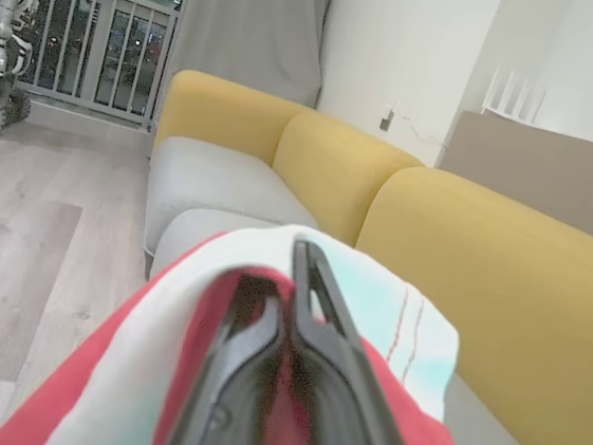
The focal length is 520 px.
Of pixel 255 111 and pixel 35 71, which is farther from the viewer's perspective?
pixel 35 71

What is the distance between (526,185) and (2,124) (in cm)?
271.2

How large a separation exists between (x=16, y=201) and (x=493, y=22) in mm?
1985

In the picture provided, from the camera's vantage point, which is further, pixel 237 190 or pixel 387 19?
pixel 387 19

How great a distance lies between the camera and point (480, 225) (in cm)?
123.8

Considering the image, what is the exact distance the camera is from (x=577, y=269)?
3.233 feet

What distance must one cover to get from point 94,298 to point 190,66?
7.385ft

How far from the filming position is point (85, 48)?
3.562 meters

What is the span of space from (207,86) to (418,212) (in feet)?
5.345

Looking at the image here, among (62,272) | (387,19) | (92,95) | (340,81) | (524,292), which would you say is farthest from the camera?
(92,95)

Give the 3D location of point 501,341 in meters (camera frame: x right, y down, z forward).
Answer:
(0.400, 0.232, 1.067)

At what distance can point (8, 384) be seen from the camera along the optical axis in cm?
116.7

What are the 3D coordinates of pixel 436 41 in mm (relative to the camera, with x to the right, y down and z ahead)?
(601, -776, 2228)

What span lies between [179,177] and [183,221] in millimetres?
392

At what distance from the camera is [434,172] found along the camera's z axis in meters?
1.561

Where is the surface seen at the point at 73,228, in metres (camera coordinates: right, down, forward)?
(-0.861, 0.025, 2.031)

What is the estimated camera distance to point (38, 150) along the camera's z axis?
2840mm

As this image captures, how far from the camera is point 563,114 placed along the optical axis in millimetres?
1868

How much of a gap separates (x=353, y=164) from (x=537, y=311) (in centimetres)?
100.2

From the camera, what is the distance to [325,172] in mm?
2133

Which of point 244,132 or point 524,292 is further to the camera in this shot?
point 244,132

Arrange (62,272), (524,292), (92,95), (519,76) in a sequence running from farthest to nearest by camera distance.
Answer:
1. (92,95)
2. (519,76)
3. (62,272)
4. (524,292)

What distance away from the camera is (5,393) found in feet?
3.739
